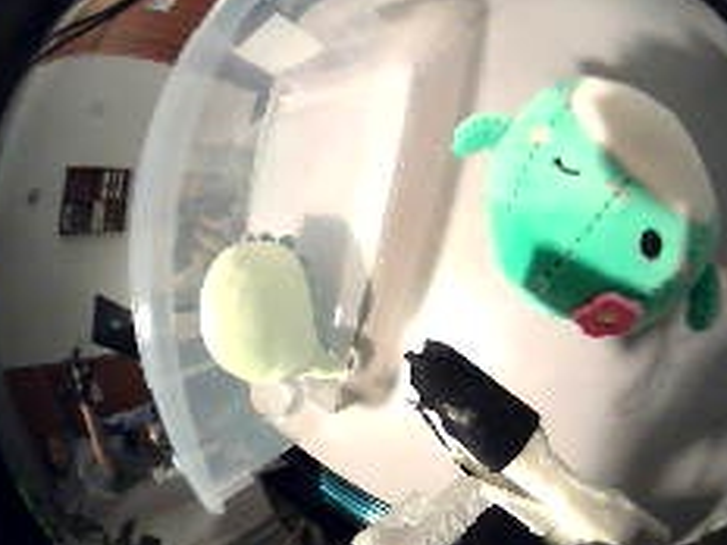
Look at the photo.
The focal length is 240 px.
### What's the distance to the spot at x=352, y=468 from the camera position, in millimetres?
260

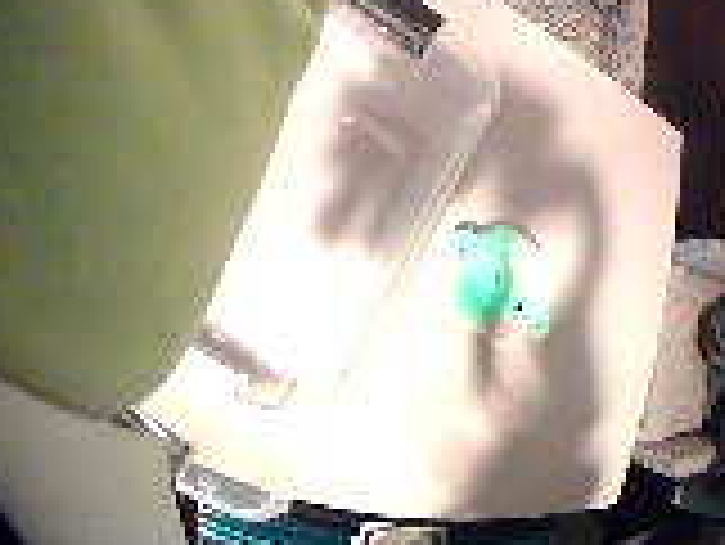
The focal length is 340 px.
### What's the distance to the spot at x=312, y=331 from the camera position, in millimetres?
409

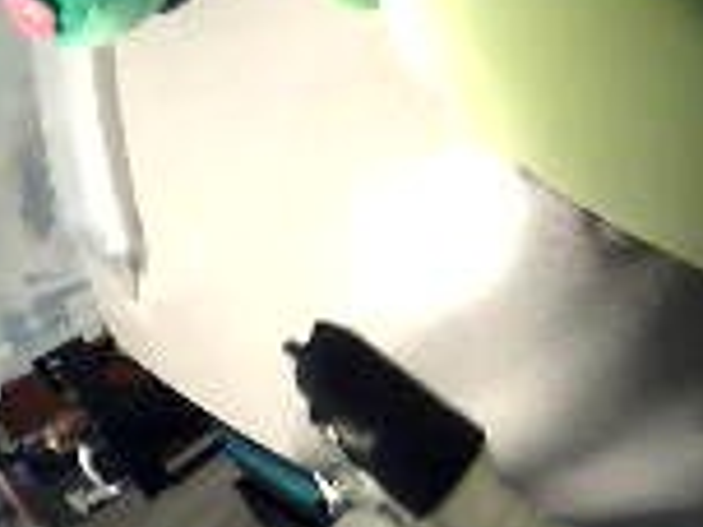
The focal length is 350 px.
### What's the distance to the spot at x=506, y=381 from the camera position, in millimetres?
123

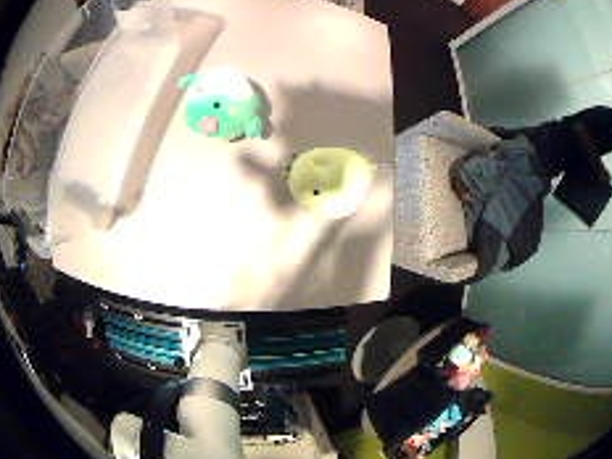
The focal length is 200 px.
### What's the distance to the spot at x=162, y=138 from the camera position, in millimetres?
305

